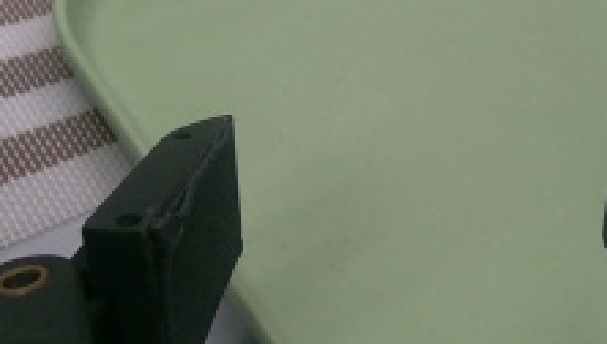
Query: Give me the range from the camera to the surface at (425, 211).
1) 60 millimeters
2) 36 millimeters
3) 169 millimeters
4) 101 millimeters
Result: 3)
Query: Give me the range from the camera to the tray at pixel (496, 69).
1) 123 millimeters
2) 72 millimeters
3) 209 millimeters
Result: 3)
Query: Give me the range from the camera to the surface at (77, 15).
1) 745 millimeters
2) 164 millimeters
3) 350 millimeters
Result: 2)
